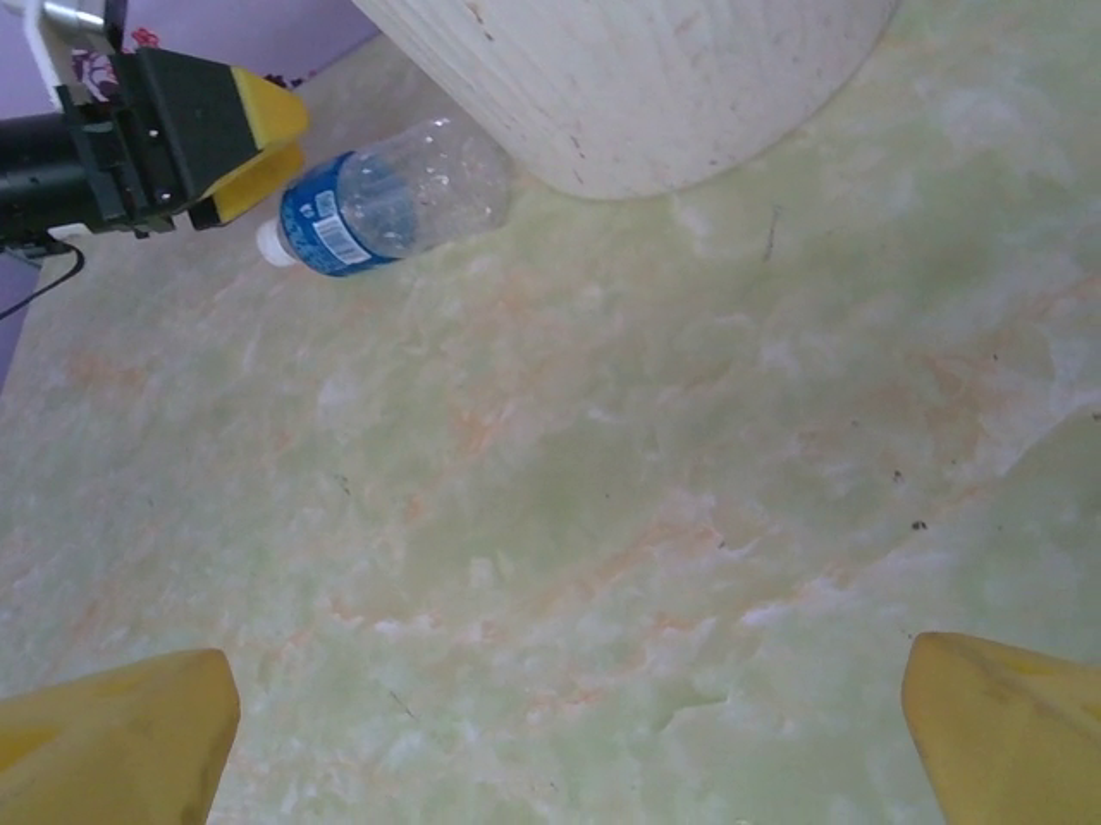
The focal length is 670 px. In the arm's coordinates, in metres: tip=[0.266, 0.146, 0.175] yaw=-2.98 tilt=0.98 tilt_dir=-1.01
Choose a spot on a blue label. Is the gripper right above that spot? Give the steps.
Blue label: at (322, 241)
Spot straight below the gripper: (820, 697)
Gap right in the image ≈ -0.208 m
Gap up in the image ≈ 0.239 m
Image right, in the arm's axes = (cos(yaw), sin(yaw)) = (cos(-2.98), sin(-2.98)) = (-0.987, -0.161)
Image up, in the arm's axes = (-sin(yaw), cos(yaw)) = (0.161, -0.987)
Move = gap right × image right + gap up × image up = -0.208 × (-0.987, -0.161) + 0.239 × (0.161, -0.987) = (0.244, -0.202) m
Target = tip + move = (0.266, 0.146) + (0.244, -0.202) = (0.510, -0.056) m
Length of the move = √(0.244² + (-0.202)²) = 0.317 m
Lined up (within 0.02 m)? 0.317 ≥ 0.02, so no
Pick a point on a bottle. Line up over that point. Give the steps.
Bottle: at (425, 188)
Spot straight below the gripper: (820, 697)
Gap right in the image ≈ -0.134 m
Gap up in the image ≈ 0.238 m
Image right, in the arm's axes = (cos(yaw), sin(yaw)) = (cos(-2.98), sin(-2.98)) = (-0.987, -0.161)
Image up, in the arm's axes = (-sin(yaw), cos(yaw)) = (0.161, -0.987)
Move = gap right × image right + gap up × image up = -0.134 × (-0.987, -0.161) + 0.238 × (0.161, -0.987) = (0.171, -0.213) m
Target = tip + move = (0.266, 0.146) + (0.171, -0.213) = (0.437, -0.067) m
Length of the move = √(0.171² + (-0.213)²) = 0.273 m
Lined up before the move (within 0.02 m)? 0.273 ≥ 0.02, so no
